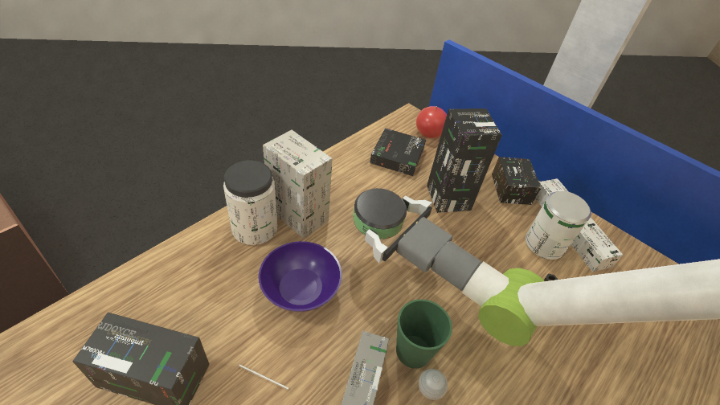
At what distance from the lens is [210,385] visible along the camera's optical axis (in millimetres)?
597

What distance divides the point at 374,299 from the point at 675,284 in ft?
1.329

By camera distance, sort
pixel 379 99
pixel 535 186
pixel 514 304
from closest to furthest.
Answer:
pixel 514 304 → pixel 535 186 → pixel 379 99

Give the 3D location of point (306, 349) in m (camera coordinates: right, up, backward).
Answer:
(-0.078, -0.215, -0.644)

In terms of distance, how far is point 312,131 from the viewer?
87.36 inches

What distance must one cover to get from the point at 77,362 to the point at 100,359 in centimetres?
2.5

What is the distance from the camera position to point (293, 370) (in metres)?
0.621

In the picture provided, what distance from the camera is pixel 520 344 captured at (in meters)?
0.604

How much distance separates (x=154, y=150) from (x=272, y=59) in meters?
0.985

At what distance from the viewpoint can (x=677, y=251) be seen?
36.92 inches

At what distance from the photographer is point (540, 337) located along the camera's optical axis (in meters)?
0.692

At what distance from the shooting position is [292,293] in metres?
0.700

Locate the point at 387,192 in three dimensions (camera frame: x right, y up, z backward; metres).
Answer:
(0.046, 0.016, -0.723)

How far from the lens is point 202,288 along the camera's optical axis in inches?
27.40

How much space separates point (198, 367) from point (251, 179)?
0.277m

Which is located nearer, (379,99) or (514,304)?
(514,304)

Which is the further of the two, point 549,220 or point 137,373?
point 549,220

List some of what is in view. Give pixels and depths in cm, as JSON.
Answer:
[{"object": "cup", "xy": [421, 331], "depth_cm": 65.9}, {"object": "jar", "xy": [251, 202], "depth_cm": 67.9}, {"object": "box", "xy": [398, 152], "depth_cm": 93.0}]
